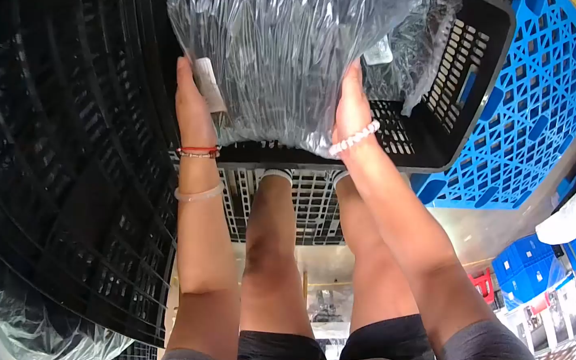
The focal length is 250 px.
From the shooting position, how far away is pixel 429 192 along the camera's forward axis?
0.993m

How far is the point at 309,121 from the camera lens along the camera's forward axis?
0.301 meters

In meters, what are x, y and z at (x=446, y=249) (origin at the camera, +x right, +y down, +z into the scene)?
(0.198, 0.091, 0.262)

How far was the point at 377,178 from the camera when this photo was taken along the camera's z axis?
27.3 cm

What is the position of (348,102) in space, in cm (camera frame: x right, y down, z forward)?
(6.5, -8.4, 25.5)

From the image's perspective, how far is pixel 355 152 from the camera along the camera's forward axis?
0.889 ft

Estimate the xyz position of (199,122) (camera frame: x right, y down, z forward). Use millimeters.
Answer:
(-103, -65, 268)

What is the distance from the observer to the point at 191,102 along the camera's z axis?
260 mm

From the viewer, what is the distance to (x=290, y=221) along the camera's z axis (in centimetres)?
55.3

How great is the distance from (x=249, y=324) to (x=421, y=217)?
13.66 inches

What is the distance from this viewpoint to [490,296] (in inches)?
85.80

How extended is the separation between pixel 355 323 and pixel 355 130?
0.381 metres

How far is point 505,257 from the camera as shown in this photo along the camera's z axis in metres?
1.882

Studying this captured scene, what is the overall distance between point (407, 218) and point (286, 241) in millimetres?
276

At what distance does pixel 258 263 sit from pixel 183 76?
334 mm

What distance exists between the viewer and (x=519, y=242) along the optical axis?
1.703 meters
